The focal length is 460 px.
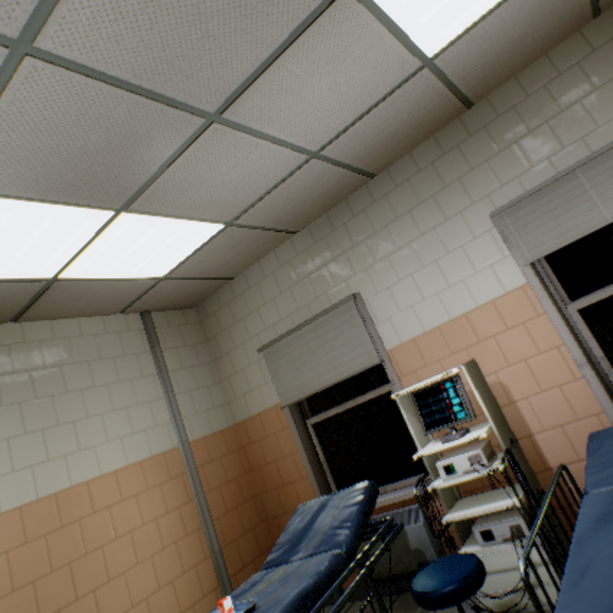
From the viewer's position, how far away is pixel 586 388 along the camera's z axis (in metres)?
3.31

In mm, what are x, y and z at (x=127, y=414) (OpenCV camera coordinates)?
(-1669, 976, 4524)

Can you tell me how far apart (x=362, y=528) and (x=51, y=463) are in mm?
2484

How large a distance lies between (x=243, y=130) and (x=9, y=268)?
6.27 ft

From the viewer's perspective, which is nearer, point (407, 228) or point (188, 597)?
point (407, 228)

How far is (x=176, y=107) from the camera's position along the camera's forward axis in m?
2.35

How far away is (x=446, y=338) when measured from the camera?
387 cm

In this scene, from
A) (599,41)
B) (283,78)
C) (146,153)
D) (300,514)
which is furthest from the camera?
(300,514)

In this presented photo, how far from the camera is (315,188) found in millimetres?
3854

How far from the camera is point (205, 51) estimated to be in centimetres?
205

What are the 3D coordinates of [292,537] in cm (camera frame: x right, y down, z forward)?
(-10, 164, 358)

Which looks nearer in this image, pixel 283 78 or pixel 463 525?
pixel 283 78

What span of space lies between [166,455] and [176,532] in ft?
2.17

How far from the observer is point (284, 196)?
3791 mm

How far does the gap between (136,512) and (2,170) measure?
3.10 m

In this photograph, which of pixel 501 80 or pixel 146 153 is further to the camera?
pixel 501 80

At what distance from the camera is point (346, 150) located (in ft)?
11.3

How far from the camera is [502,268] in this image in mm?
3561

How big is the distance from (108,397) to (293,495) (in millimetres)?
2056

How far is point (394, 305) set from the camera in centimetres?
412

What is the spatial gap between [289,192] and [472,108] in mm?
1655

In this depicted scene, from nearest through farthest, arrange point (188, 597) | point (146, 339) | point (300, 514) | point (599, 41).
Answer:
point (599, 41)
point (300, 514)
point (188, 597)
point (146, 339)

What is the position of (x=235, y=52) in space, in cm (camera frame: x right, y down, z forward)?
(-34, -125, 212)
